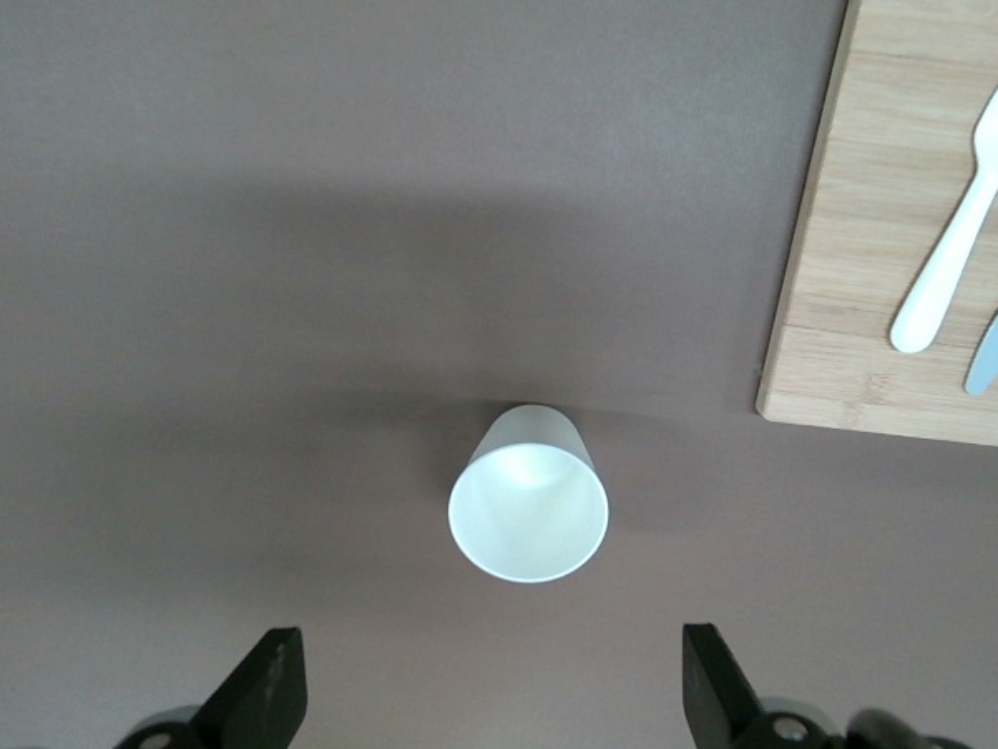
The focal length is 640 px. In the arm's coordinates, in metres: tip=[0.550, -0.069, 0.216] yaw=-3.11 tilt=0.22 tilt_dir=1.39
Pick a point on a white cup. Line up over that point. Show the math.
White cup: at (528, 505)
Spot straight below the gripper: (529, 381)
Gap right in the picture ≈ -0.001 m
Gap up in the picture ≈ -0.068 m
Picture right, in the arm's axes = (cos(yaw), sin(yaw)) = (cos(-3.11), sin(-3.11)) = (-1.000, -0.032)
Picture up, in the arm's axes = (-sin(yaw), cos(yaw)) = (0.032, -1.000)
Move = gap right × picture right + gap up × picture up = -0.001 × (-1.000, -0.032) + (-0.068) × (0.032, -1.000) = (-0.001, 0.068) m
Goal = tip + move = (0.550, -0.069) + (-0.001, 0.068) = (0.549, -0.001) m
Length of the move = √((-0.001)² + 0.068²) = 0.068 m
Lined up to begin with (within 0.02 m)? 0.068 ≥ 0.02, so no
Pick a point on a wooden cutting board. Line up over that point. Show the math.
Wooden cutting board: at (920, 67)
Spot straight below the gripper: (529, 381)
Gap right in the picture ≈ 0.187 m
Gap up in the picture ≈ 0.159 m
Picture right, in the arm's axes = (cos(yaw), sin(yaw)) = (cos(-3.11), sin(-3.11)) = (-1.000, -0.032)
Picture up, in the arm's axes = (-sin(yaw), cos(yaw)) = (0.032, -1.000)
Move = gap right × picture right + gap up × picture up = 0.187 × (-1.000, -0.032) + 0.159 × (0.032, -1.000) = (-0.182, -0.165) m
Goal = tip + move = (0.550, -0.069) + (-0.182, -0.165) = (0.368, -0.234) m
Length of the move = √((-0.182)² + (-0.165)²) = 0.246 m
Lined up to begin with (within 0.02 m)? 0.246 ≥ 0.02, so no
